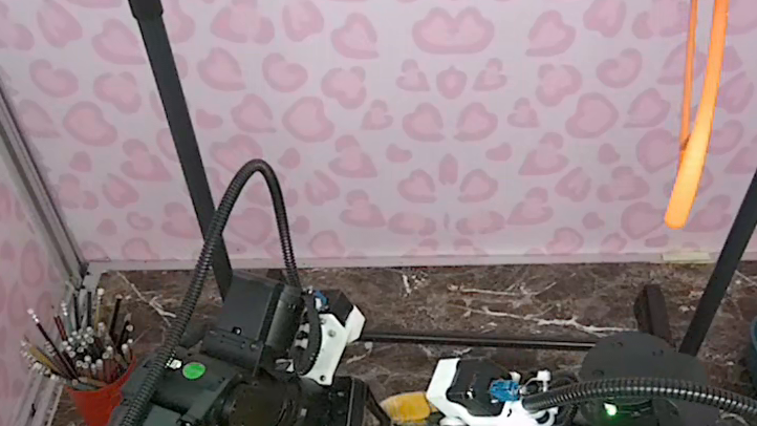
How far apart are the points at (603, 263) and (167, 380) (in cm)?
86.1
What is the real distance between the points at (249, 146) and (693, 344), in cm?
65.5
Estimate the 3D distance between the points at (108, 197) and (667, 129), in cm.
82.5
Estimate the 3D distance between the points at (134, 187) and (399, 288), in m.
0.424
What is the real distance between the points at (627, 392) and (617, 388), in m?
0.007
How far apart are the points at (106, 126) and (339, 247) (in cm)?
38.1
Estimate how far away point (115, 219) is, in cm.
121.5
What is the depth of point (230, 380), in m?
0.549
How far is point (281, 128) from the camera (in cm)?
109.5
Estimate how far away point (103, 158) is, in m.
1.120
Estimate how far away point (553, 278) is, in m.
1.219
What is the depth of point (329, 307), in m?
0.724
